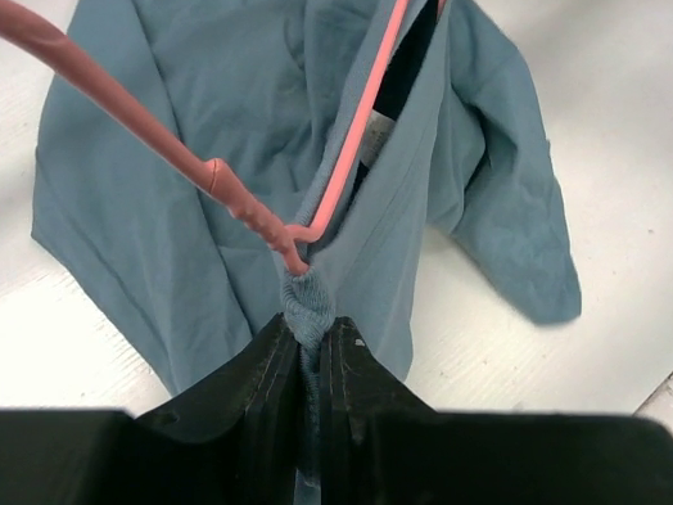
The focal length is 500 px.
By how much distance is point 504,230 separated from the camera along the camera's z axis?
0.361m

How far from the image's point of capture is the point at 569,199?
426 mm

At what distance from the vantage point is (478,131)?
33.8 cm

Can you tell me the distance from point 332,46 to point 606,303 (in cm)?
29.9

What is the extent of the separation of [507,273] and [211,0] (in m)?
0.316

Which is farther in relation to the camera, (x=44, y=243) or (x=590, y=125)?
(x=590, y=125)

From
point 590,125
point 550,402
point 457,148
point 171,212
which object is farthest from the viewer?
point 590,125

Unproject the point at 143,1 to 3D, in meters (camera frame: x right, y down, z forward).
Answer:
(-0.151, -0.196, 0.393)

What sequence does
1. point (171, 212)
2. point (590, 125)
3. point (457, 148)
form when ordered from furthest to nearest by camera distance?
1. point (590, 125)
2. point (171, 212)
3. point (457, 148)

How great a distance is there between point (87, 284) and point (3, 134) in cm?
13.4

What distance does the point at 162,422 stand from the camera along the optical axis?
6.9 cm

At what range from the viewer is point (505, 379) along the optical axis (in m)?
0.378

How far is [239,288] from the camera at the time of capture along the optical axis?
1.154 ft

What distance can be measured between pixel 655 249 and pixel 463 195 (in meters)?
0.209

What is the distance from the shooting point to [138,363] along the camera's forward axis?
0.342 meters

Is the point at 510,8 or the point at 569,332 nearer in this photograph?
the point at 569,332

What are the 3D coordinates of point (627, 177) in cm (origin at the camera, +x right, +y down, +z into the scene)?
(25.4, -6.5, 44.0)

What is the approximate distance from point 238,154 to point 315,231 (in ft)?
0.796

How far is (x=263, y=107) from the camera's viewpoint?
372 millimetres

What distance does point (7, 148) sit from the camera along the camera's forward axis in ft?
1.196

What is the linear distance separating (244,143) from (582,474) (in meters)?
0.356

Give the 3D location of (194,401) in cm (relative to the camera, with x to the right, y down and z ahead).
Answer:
(-2.3, 2.4, 8.0)

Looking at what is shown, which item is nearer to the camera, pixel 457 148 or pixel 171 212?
pixel 457 148
